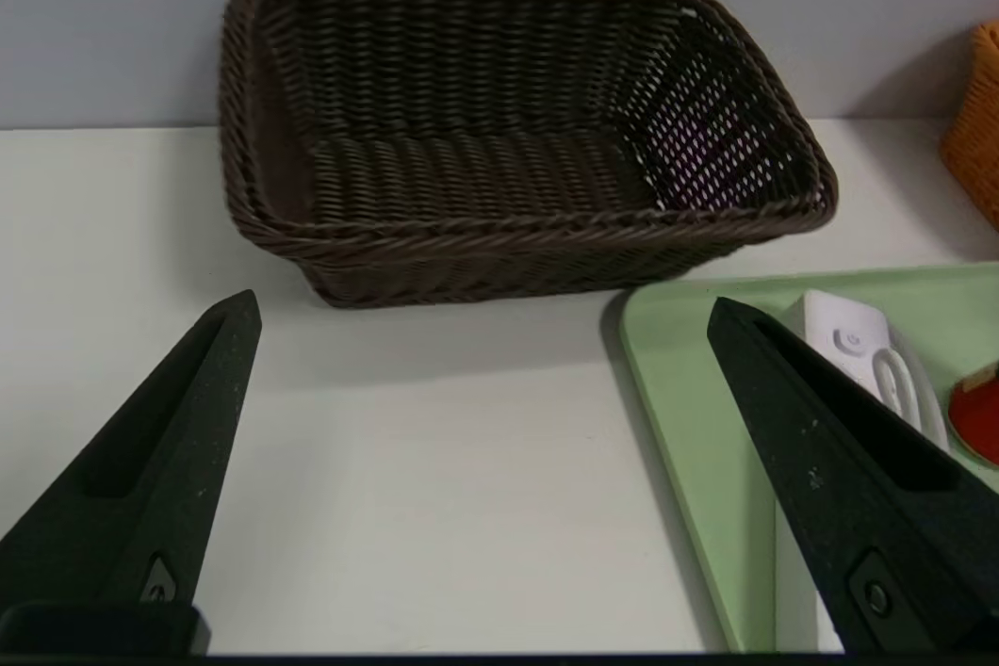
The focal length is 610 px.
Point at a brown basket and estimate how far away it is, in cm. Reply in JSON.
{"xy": [510, 157], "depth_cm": 41.9}
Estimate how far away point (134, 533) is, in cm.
7.0
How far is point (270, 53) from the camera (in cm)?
35.7
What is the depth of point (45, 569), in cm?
6.4
